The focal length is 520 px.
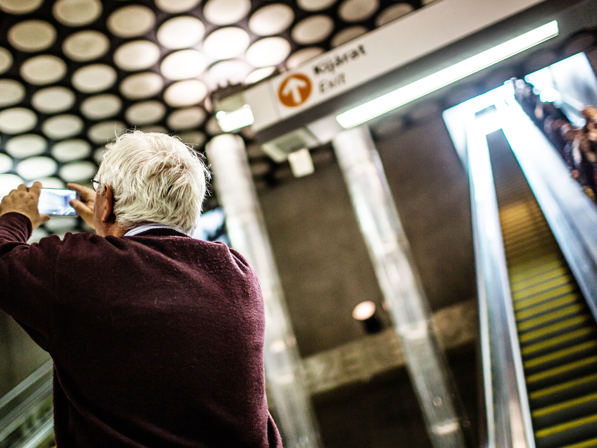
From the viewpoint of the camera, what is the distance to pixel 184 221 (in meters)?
1.36

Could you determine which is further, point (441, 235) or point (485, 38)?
point (441, 235)

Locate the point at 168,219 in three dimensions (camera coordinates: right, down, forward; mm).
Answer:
(-333, -13, 1320)

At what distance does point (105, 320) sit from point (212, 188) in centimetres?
782

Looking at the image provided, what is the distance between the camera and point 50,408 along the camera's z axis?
7.08 metres

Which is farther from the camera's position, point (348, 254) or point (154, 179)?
point (348, 254)

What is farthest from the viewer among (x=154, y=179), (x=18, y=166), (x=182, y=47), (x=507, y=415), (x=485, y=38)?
(x=18, y=166)

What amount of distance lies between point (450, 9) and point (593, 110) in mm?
3322

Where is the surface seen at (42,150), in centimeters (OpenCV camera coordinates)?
(-406, -116, 807)

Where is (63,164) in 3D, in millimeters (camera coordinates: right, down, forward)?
(-3965, -1011, 8600)

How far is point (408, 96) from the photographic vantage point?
4.79 meters

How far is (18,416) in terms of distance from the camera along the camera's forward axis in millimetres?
7798

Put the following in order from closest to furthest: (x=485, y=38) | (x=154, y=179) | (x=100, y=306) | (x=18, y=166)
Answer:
(x=100, y=306), (x=154, y=179), (x=485, y=38), (x=18, y=166)

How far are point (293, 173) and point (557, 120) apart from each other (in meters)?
4.86

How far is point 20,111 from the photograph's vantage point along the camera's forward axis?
7.06 m

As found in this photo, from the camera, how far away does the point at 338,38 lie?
7.75 meters

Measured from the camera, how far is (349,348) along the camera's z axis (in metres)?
9.16

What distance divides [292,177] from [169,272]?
9.62 metres

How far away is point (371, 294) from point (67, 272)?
8.66 m

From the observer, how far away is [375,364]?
885cm

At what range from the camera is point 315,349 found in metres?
9.46

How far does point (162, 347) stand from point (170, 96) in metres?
7.09
